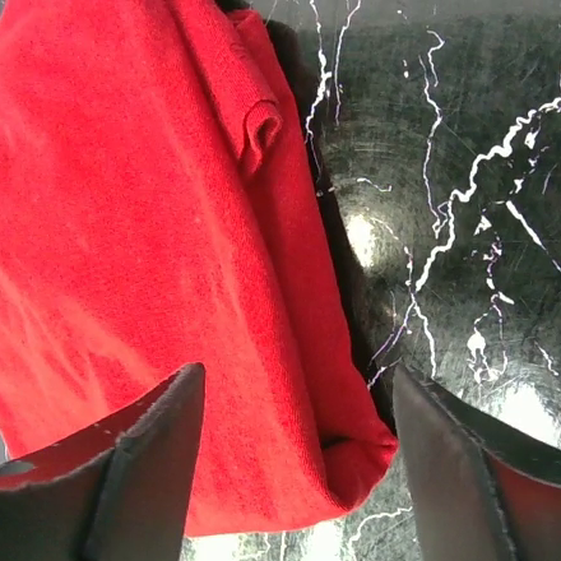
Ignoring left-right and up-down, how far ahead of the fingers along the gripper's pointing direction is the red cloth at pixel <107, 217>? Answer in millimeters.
70 mm in the pointing direction.
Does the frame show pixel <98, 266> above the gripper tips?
Yes.
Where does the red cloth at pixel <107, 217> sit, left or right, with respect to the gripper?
The red cloth at pixel <107, 217>? left.
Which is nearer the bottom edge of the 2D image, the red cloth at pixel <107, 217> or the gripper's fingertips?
The gripper's fingertips are nearer the bottom of the 2D image than the red cloth at pixel <107, 217>.
